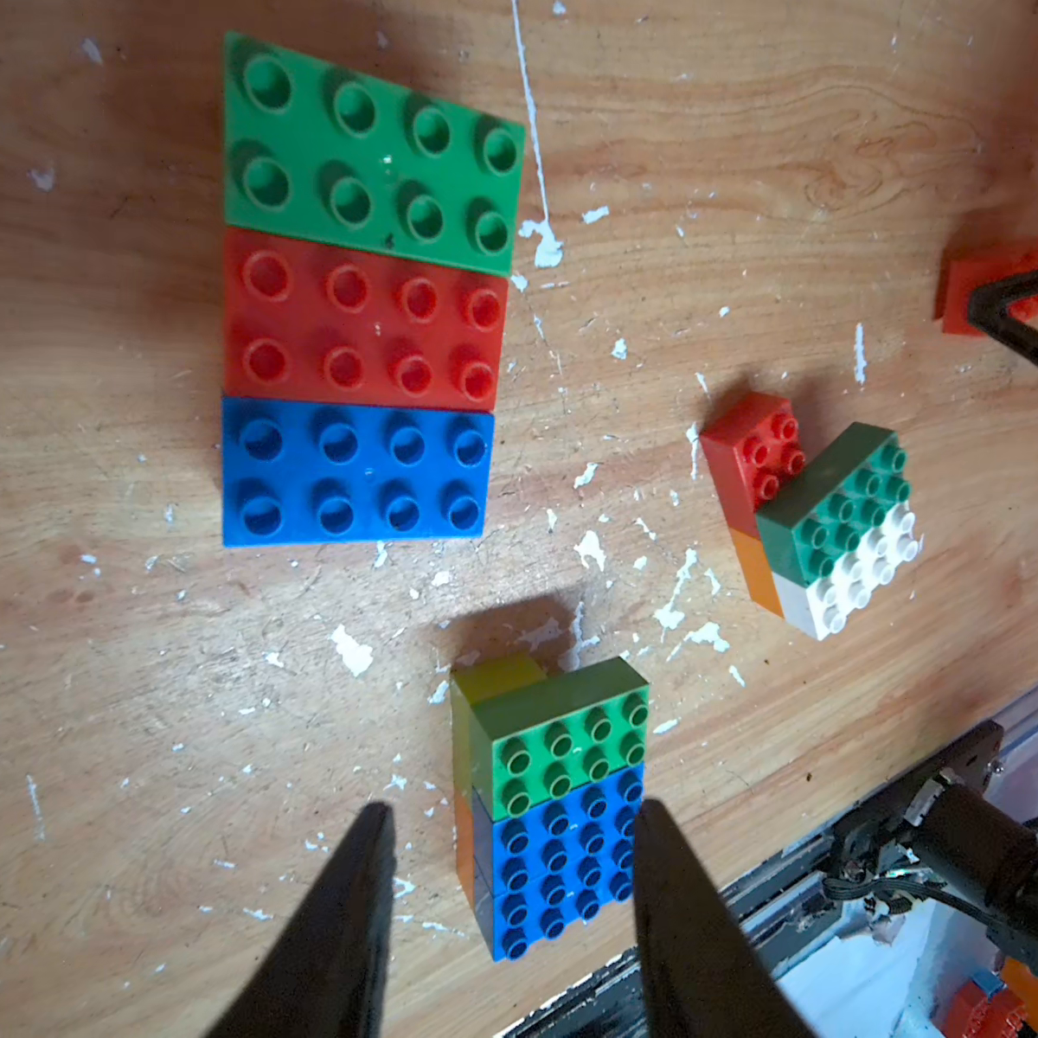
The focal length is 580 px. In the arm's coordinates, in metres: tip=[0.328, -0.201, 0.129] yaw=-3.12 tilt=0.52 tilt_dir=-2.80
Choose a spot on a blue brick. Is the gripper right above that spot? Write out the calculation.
Blue brick: at (327, 470)
Going straight down, the gripper lands at: (348, 572)
Offset right in the image ≈ -0.011 m
Offset up in the image ≈ 0.043 m
Image right, in the arm's axes = (cos(yaw), sin(yaw)) = (cos(-3.12), sin(-3.12)) = (-1.000, -0.022)
Image up, in the arm's axes = (-sin(yaw), cos(yaw)) = (0.022, -1.000)
Move = offset right × image right + offset up × image up = -0.011 × (-1.000, -0.022) + 0.043 × (0.022, -1.000) = (0.012, -0.043) m
New position = tip + move = (0.328, -0.201) + (0.012, -0.043) = (0.340, -0.244) m
Length of the move = √(0.012² + (-0.043)²) = 0.045 m
Lined up (within 0.02 m)? 0.045 ≥ 0.02, so no
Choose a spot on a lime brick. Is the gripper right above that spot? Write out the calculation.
Lime brick: at (552, 737)
Going straight down, the gripper lands at: (348, 572)
Offset right in the image ≈ 0.052 m
Offset up in the image ≈ -0.051 m
Image right, in the arm's axes = (cos(yaw), sin(yaw)) = (cos(-3.12), sin(-3.12)) = (-1.000, -0.022)
Image up, in the arm's axes = (-sin(yaw), cos(yaw)) = (0.022, -1.000)
Move = offset right × image right + offset up × image up = 0.052 × (-1.000, -0.022) + (-0.051) × (0.022, -1.000) = (-0.053, 0.050) m
New position = tip + move = (0.328, -0.201) + (-0.053, 0.050) = (0.275, -0.151) m
Length of the move = √((-0.053)² + 0.050²) = 0.073 m
Lined up (within 0.02 m)? 0.073 ≥ 0.02, so no
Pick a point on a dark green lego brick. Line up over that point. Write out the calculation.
Dark green lego brick: at (374, 167)
Going straight down, the gripper lands at: (348, 572)
Offset right in the image ≈ 0.004 m
Offset up in the image ≈ 0.103 m
Image right, in the arm's axes = (cos(yaw), sin(yaw)) = (cos(-3.12), sin(-3.12)) = (-1.000, -0.022)
Image up, in the arm's axes = (-sin(yaw), cos(yaw)) = (0.022, -1.000)
Move = offset right × image right + offset up × image up = 0.004 × (-1.000, -0.022) + 0.103 × (0.022, -1.000) = (-0.002, -0.103) m
New position = tip + move = (0.328, -0.201) + (-0.002, -0.103) = (0.326, -0.304) m
Length of the move = √((-0.002)² + (-0.103)²) = 0.103 m
Lined up already (within 0.02 m)? 0.103 ≥ 0.02, so no
